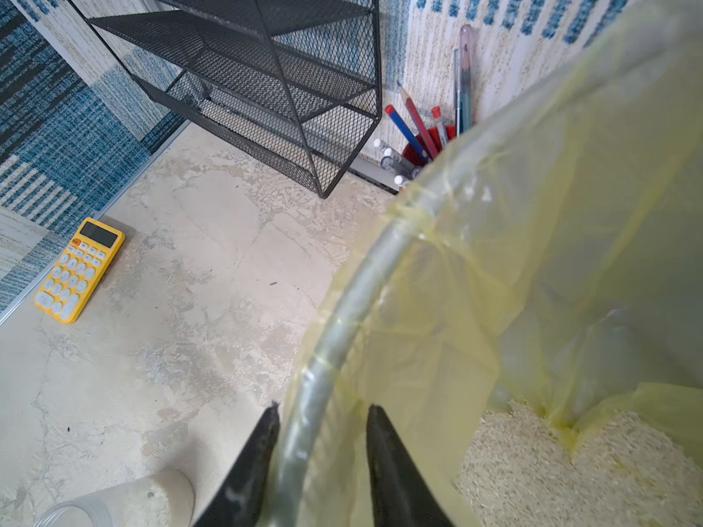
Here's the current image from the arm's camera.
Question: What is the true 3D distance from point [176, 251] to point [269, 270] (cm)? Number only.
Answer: 15.0

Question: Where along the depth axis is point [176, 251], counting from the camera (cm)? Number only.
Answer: 41.3

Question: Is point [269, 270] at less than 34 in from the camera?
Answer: Yes.

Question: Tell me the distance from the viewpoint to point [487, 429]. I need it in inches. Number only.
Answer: 12.0

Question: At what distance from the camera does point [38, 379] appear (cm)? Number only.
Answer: 36.1

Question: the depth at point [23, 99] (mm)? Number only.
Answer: 365

